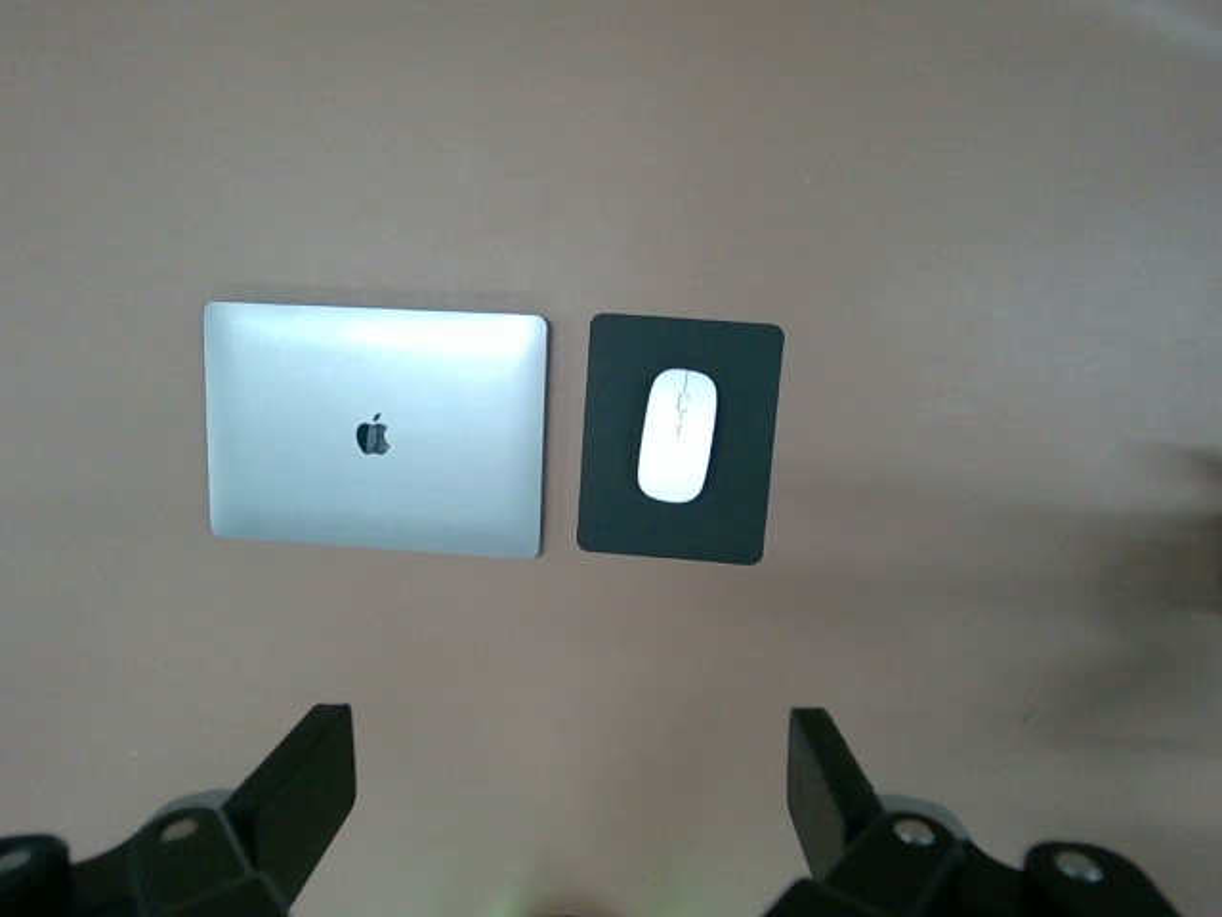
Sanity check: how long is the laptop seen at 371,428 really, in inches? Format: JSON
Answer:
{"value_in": 12.0}
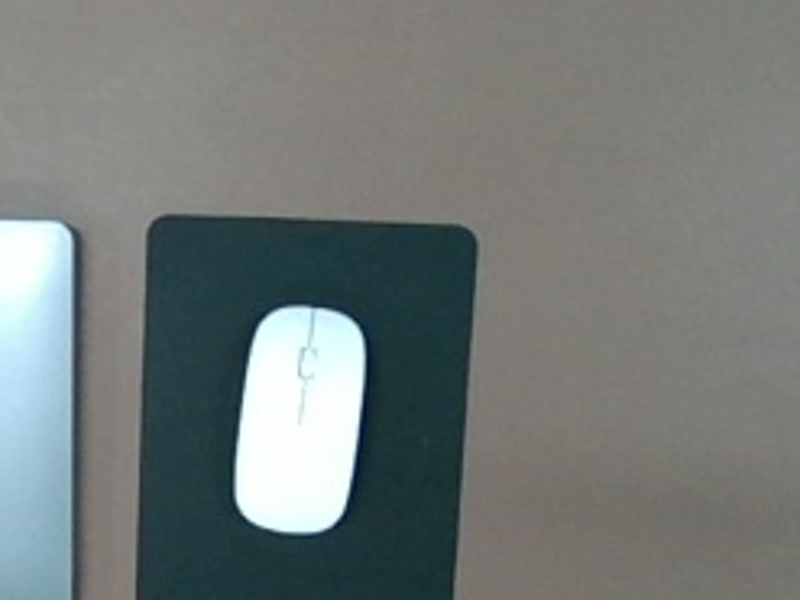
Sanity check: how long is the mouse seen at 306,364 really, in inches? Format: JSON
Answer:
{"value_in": 4.5}
